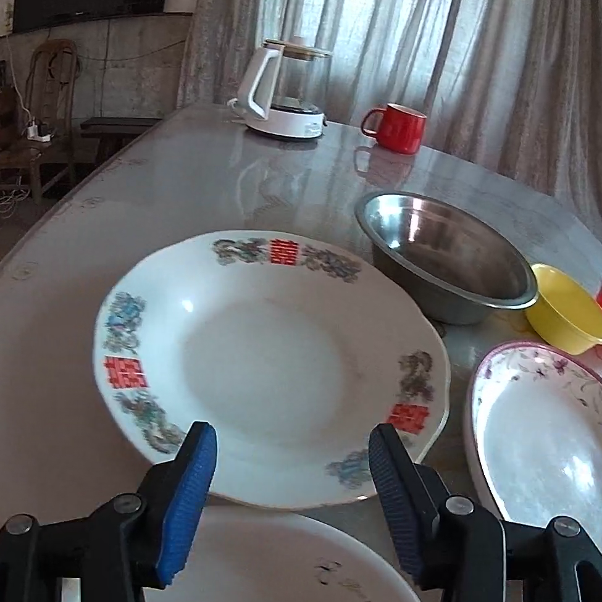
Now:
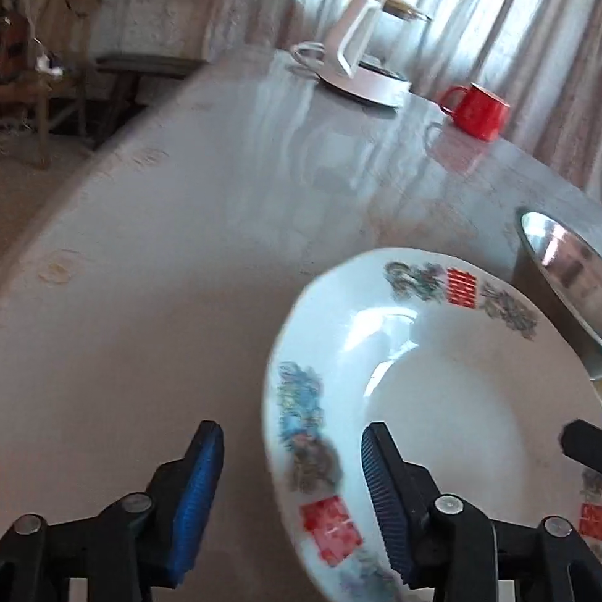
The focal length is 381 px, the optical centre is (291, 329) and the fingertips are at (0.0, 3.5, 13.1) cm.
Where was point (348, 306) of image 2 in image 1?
[180, 268]
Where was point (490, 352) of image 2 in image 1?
[312, 296]
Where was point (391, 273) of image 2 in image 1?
[218, 246]
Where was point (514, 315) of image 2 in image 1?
[335, 266]
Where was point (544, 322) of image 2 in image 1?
[369, 269]
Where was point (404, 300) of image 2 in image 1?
[229, 264]
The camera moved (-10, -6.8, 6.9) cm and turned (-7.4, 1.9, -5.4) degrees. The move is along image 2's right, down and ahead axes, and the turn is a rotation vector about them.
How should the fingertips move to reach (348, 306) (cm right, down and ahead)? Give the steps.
In image 1: (180, 268)
Lens distortion: small
With the camera's turn undone = (180, 268) rotated by (7.4, -1.9, 5.4) degrees = (171, 204)
Parallax in x = 171 - 348 = -177 px
Pixels from centre = 171 - 291 = -120 px
Depth = (focal length * move right - pixels from centre * move ahead) / parallax = (381 * (-10) - (-120) * 6.9) / (-177) = (-3810 - (-828)) / (-177) = -2982 / (-177) = 16.8 cm
Right of the camera = (x - centre x) * depth / focal length = (348 - 291) * 16.8 / 381 = 2.5 cm
Down from the camera = (y - centre y) * depth / focal length = (306 - 329) * 16.8 / 381 = -1.0 cm
Offset = (right, down, depth) - fingertips = (2.5, -1.0, 16.8) - (0.0, 3.5, 13.1) = (2.5, -4.5, 3.7) cm
Would the fingertips close on that exact spot? no
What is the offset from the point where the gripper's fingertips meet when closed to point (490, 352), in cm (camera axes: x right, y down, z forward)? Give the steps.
In image 1: (312, 296)
Lens distortion: too large to triangulate
Estimated depth ≈ 19.1 cm
Right of the camera ≈ 11.1 cm
Down from the camera ≈ 1.3 cm
Offset = (right, down, depth) - fingertips = (11.1, 1.3, 19.1) - (0.0, 3.5, 13.1) = (11.1, -2.2, 6.0) cm
Would the fingertips close on that exact spot? no
